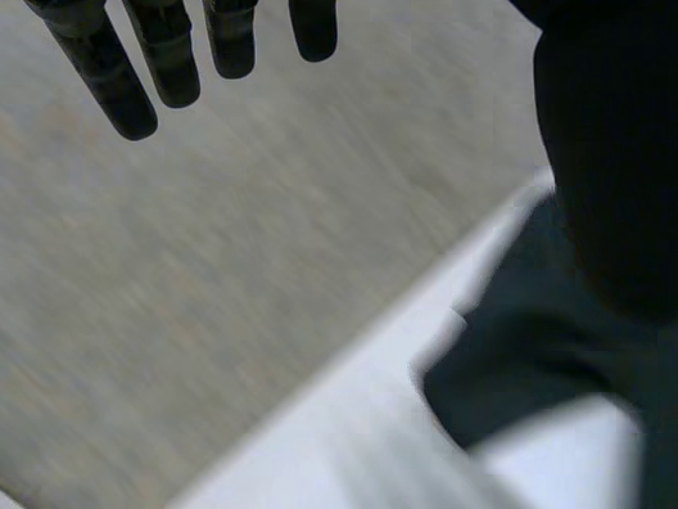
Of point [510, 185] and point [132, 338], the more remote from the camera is point [510, 185].
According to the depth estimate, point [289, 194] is 585 mm from the camera.
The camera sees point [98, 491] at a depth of 576 mm.
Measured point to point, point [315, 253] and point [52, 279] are 288 mm apart.
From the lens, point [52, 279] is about 526 mm away.
